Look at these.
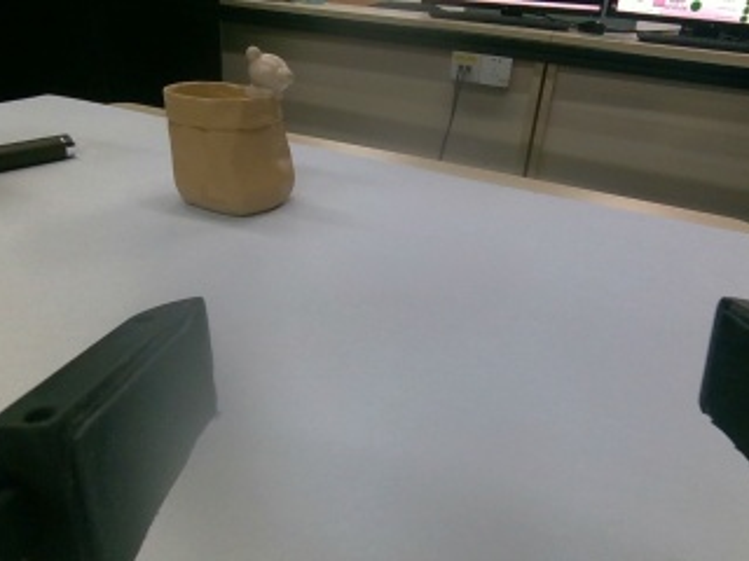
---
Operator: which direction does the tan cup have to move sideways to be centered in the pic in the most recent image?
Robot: right
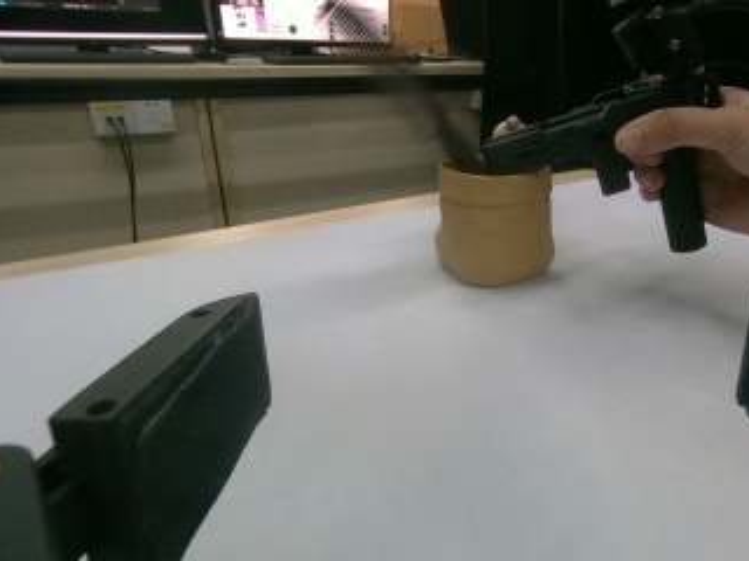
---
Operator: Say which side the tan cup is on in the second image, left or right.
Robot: right
